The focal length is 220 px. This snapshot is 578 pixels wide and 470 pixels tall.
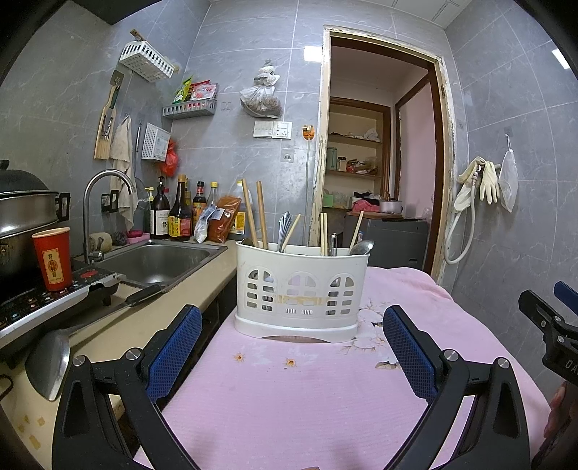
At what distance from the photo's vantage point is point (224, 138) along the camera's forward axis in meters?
0.914

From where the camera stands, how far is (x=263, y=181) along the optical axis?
3.110 feet

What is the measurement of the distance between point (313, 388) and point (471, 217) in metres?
1.122

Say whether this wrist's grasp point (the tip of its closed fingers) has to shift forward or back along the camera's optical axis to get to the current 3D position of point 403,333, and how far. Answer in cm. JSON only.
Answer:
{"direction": "back", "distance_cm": 5.1}

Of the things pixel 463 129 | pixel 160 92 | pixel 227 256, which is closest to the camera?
pixel 227 256

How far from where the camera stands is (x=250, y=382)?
0.669 ft

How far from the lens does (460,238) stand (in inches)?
36.69

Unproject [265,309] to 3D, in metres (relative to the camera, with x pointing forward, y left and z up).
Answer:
(0.285, 0.033, -0.087)

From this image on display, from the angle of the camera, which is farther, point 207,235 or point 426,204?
point 426,204

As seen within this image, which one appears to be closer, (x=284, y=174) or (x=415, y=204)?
(x=284, y=174)

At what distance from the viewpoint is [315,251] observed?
339mm

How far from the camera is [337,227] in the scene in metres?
2.275

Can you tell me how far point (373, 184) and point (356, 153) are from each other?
384mm

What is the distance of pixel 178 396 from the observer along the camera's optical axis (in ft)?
0.530

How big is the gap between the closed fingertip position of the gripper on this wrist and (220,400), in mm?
143

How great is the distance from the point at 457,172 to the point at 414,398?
1.174 metres

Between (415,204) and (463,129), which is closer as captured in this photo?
(463,129)

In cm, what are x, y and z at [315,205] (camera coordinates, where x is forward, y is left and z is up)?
(96.8, -11.0, 17.0)

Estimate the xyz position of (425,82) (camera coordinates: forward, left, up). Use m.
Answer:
(1.149, -1.065, 1.265)

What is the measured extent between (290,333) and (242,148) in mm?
870

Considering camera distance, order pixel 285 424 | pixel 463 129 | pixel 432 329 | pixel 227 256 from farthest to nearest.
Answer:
1. pixel 463 129
2. pixel 227 256
3. pixel 432 329
4. pixel 285 424

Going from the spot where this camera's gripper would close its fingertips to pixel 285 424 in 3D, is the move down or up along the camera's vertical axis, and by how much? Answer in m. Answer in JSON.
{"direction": "down", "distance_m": 0.128}

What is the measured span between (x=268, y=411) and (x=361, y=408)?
93 mm

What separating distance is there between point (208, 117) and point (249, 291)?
3.179 feet

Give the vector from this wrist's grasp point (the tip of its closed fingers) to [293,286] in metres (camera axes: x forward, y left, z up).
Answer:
(0.145, -0.004, -0.018)

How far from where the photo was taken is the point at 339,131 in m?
2.111

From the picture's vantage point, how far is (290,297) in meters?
0.278
